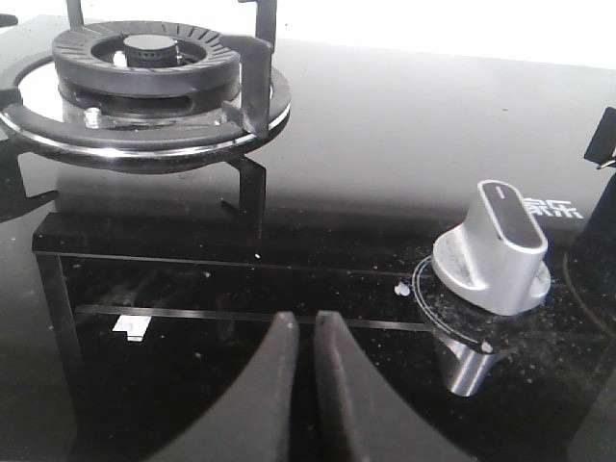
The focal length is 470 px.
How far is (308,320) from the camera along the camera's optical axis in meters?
0.178

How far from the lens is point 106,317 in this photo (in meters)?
0.174

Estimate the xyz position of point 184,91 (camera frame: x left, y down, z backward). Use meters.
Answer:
(0.076, -0.073, -0.292)

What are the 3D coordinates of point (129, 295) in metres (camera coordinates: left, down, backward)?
(0.069, 0.032, -0.184)

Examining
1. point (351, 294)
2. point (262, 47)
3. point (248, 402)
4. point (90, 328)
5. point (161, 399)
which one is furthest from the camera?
point (262, 47)

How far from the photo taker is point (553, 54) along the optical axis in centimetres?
58.7

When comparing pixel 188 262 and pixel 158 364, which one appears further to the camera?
pixel 188 262

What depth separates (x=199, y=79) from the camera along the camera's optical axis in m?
0.295

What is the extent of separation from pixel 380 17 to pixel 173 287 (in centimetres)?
47.8

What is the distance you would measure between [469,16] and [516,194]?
1.479 feet

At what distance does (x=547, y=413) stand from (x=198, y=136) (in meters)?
0.212

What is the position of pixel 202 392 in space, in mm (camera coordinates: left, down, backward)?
(33, 57, -150)

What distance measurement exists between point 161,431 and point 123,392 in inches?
0.77

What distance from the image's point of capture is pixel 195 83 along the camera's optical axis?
0.294 meters

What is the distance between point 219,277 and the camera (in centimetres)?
19.6

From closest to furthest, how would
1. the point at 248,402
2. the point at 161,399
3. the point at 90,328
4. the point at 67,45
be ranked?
the point at 248,402
the point at 161,399
the point at 90,328
the point at 67,45

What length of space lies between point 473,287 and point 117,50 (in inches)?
11.54

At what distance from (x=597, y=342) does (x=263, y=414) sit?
0.163 meters

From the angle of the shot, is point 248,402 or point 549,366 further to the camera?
point 549,366

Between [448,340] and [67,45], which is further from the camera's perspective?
[67,45]

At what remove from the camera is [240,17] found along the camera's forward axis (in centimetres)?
56.0

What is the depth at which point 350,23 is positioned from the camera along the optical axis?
568mm

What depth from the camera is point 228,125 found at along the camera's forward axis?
28.4 centimetres
